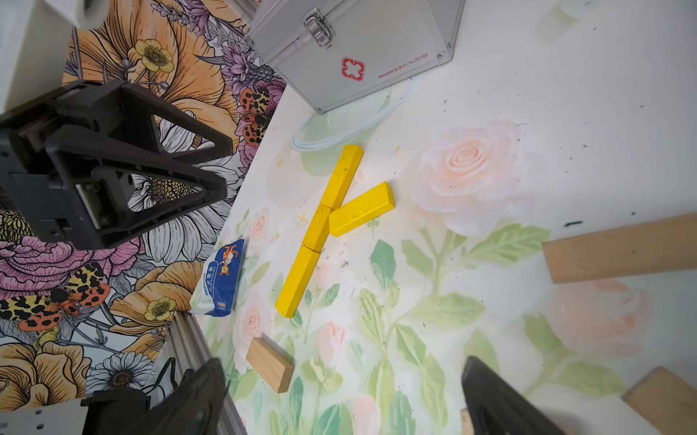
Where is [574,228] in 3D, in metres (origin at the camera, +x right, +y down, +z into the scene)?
(0.166, 0.001, 0.174)

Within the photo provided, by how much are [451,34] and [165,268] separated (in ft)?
2.387

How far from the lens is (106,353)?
22.07 inches

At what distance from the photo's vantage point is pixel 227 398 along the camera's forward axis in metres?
0.375

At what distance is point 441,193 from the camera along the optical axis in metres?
0.252

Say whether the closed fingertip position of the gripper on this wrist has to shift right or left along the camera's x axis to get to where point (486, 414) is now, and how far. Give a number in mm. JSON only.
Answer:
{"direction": "right", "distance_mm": 47}

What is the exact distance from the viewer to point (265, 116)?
68.5 centimetres

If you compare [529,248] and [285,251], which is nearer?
[529,248]

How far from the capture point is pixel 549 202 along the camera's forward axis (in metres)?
0.189

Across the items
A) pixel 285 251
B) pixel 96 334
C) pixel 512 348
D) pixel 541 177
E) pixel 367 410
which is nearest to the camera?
pixel 512 348

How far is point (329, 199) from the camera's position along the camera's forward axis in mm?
342

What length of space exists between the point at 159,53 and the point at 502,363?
753 millimetres

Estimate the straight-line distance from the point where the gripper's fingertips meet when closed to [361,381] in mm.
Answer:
174

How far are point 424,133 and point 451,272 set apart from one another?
159 millimetres

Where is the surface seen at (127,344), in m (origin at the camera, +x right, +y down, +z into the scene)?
(-0.514, 0.262, 0.584)

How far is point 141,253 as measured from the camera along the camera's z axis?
57.4 cm

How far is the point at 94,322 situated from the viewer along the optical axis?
21.18 inches

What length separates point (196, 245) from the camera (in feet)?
2.126

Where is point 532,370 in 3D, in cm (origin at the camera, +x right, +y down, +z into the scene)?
(12.8, 9.0, 16.4)

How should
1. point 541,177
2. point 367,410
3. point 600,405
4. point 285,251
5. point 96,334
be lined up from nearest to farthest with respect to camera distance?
point 600,405
point 541,177
point 367,410
point 285,251
point 96,334

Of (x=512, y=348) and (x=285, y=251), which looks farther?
(x=285, y=251)

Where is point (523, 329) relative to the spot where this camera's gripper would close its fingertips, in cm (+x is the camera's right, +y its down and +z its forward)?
(12.9, 1.7, 7.9)

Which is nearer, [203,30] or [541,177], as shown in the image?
[541,177]

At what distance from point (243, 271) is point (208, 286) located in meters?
0.072

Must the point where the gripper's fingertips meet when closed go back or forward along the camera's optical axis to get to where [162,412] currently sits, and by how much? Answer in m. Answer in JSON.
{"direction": "back", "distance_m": 0.028}

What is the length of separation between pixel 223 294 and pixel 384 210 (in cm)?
34.0

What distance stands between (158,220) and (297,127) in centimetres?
39.2
